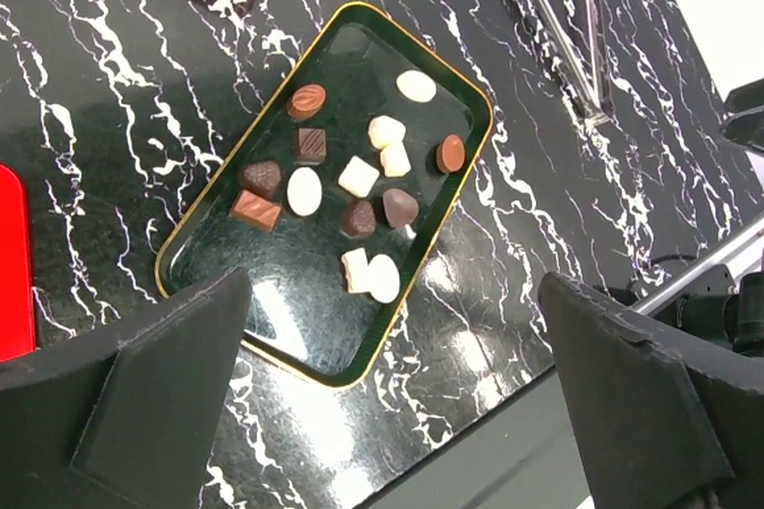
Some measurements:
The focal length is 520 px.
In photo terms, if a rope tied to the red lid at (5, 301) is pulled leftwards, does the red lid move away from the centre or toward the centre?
away from the centre
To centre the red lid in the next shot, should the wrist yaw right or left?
left
